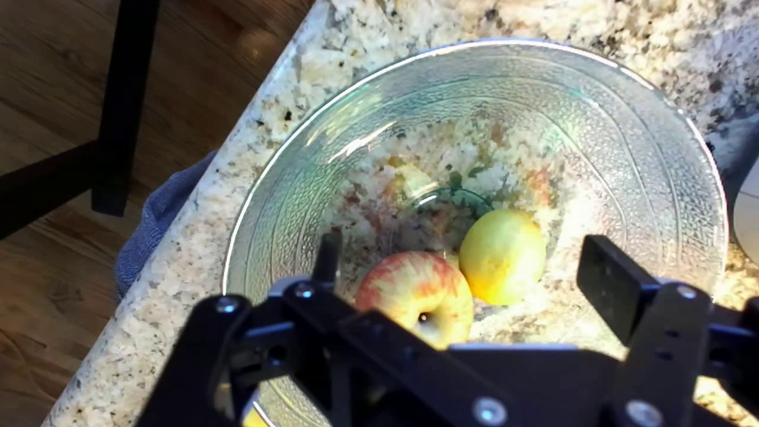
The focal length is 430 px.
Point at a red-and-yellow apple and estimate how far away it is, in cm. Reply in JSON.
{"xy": [415, 288], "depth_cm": 27.5}
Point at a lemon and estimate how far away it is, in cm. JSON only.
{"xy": [501, 254], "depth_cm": 29.3}
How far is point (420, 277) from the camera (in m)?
0.278
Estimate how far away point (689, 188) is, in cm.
25.4
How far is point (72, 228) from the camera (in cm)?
126.5
